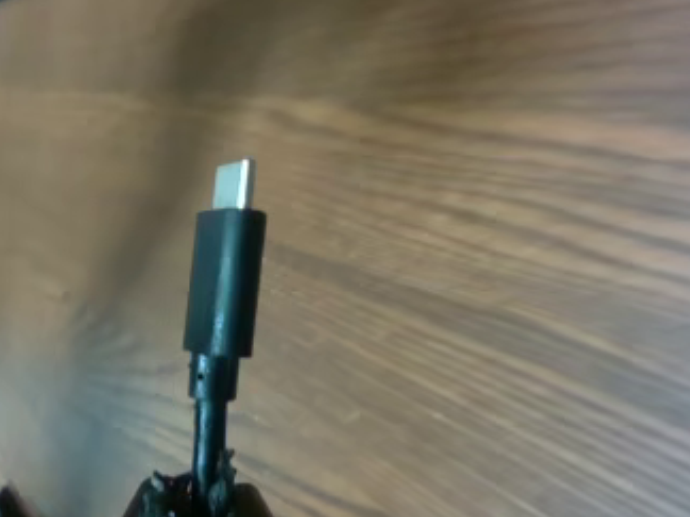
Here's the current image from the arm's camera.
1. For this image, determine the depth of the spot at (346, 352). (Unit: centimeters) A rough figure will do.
Roughly 31cm
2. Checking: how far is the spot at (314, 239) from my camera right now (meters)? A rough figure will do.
Roughly 0.33m
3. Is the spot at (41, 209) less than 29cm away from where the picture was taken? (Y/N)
N
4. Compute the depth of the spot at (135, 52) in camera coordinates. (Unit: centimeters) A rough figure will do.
Roughly 49cm
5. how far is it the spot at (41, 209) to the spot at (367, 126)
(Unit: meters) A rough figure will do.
Roughly 0.40m
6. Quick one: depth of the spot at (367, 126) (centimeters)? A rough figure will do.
Roughly 32cm
